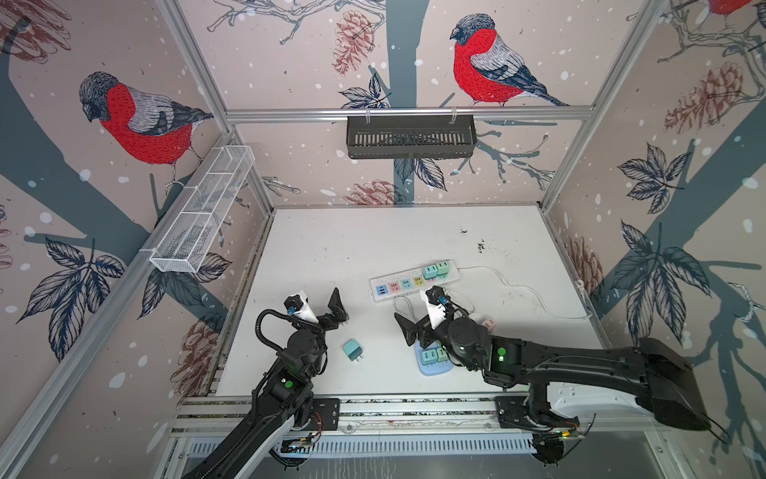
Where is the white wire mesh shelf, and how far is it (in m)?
(201, 210), 0.795 m
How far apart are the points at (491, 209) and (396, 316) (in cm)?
75.9
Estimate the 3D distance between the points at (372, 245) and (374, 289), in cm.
20.3
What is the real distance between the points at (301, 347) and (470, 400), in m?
0.49
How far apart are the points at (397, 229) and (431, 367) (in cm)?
52.7
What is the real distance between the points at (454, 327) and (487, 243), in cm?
62.7
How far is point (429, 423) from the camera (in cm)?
73.9
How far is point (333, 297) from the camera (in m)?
0.75
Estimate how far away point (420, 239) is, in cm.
112.7
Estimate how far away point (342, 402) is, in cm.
78.2
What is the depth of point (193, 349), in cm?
82.0
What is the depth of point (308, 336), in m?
0.62
